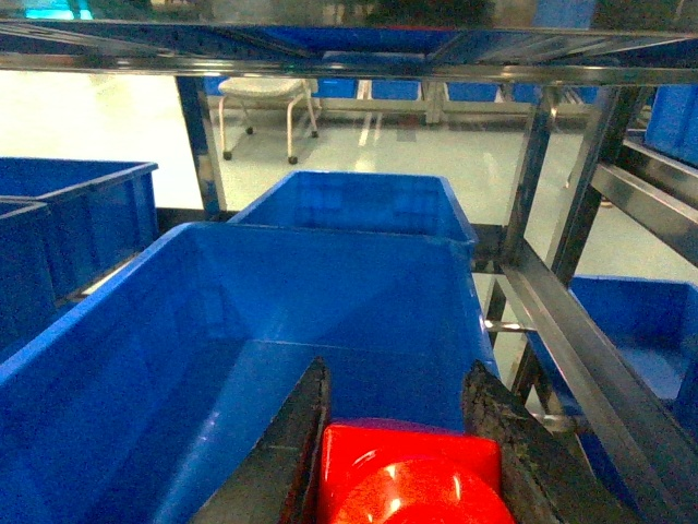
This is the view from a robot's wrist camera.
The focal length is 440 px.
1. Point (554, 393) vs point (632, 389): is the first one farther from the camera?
Yes.
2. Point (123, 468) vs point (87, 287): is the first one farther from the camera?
No.
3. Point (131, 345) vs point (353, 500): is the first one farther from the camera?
Yes.
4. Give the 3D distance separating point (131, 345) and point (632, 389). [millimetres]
538 mm.
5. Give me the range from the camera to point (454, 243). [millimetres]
487 mm.
